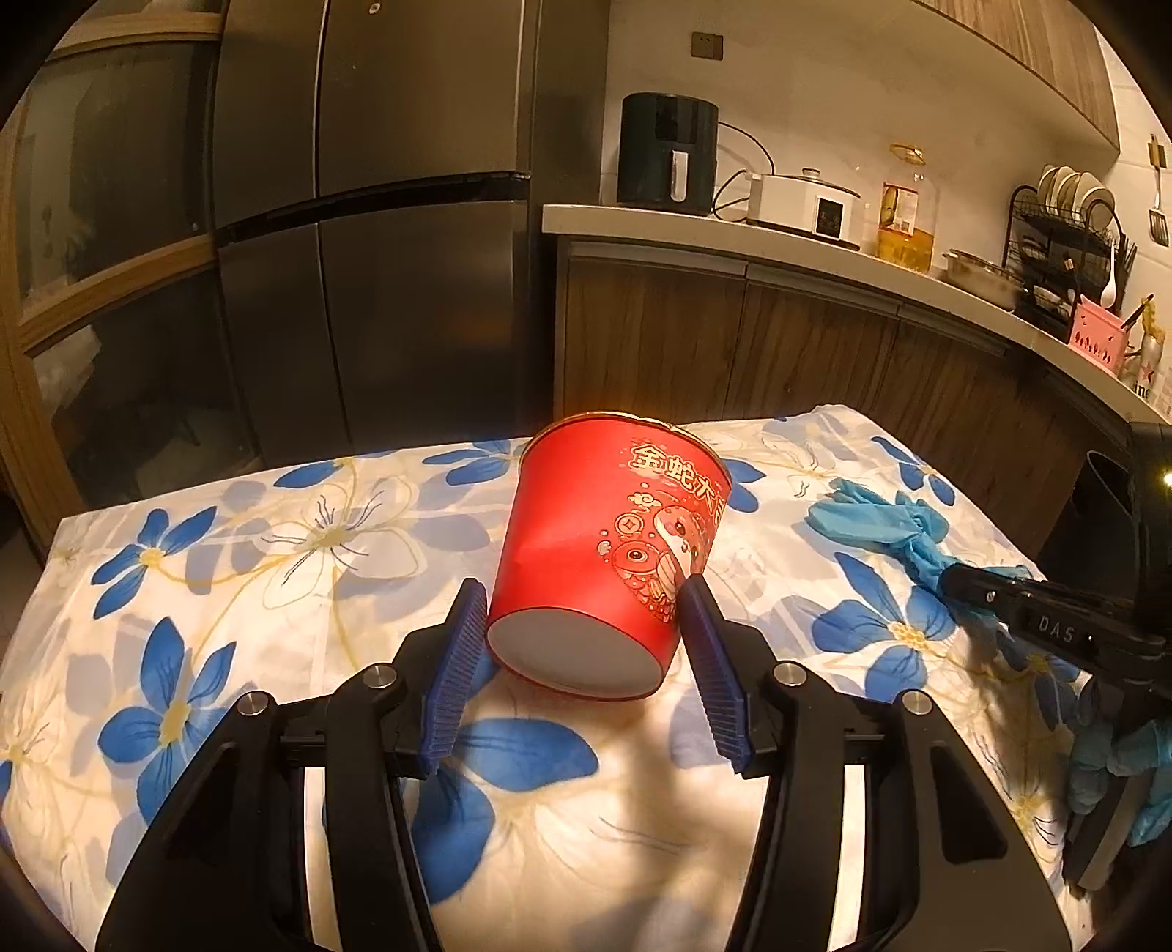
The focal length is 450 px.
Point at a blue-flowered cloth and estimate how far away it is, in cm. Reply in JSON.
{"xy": [571, 824], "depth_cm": 10.8}
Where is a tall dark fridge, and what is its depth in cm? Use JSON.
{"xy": [392, 146], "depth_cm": 48.9}
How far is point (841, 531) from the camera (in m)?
0.226
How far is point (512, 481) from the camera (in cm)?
25.5
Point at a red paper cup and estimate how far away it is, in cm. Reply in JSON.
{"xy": [620, 500], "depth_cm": 11.9}
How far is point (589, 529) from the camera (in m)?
0.114
